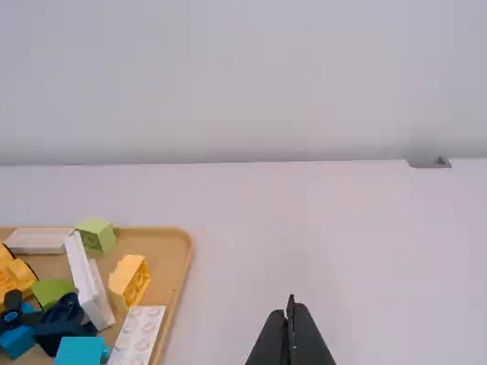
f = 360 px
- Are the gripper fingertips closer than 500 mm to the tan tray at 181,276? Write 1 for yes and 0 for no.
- 1
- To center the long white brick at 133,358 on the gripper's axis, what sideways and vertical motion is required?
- Left: 11.8 cm, down: 15.8 cm.
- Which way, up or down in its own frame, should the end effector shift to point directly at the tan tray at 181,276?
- Down.
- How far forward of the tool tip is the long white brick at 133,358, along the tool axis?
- 11.8 cm.
